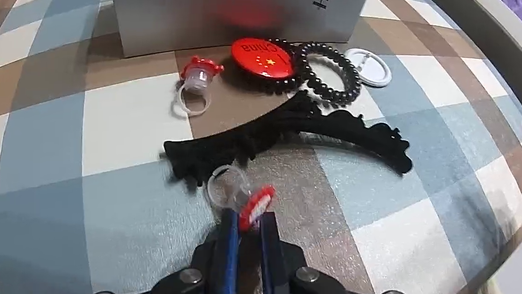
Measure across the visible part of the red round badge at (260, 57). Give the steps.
Physical span ≈ 4.1 cm
Edges: (231, 49), (292, 66)
Apparent span = √((292 - 231)² + (66 - 49)²) = 63 px
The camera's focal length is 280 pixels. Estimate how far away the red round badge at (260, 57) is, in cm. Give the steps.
Distance from the camera = focal length × physical span / apparent span = 280 × 4.1 / 63 = 18.2 cm
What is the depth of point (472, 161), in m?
0.173
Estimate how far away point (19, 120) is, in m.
0.143
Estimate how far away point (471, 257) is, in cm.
13.0
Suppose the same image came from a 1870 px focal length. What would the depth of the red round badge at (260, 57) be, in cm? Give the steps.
Distance from the camera = focal length × physical span / apparent span = 1870 × 4.1 / 63 = 121.7 cm
